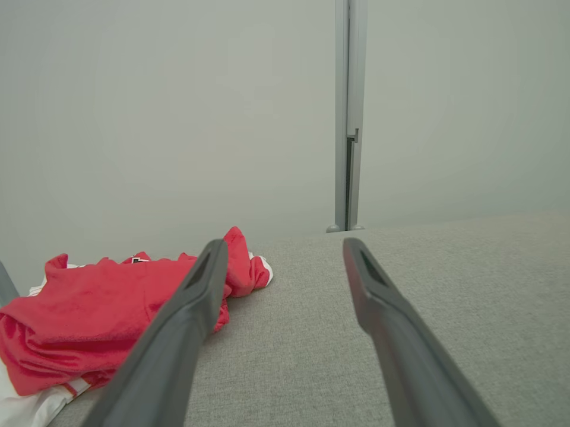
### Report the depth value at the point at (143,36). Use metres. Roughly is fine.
0.64 meters.

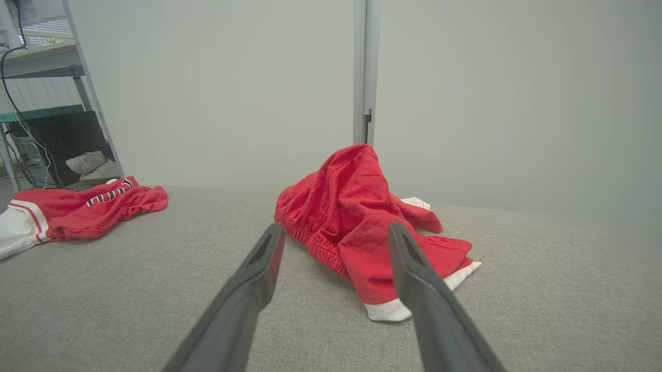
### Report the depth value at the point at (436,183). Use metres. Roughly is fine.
0.74 meters.

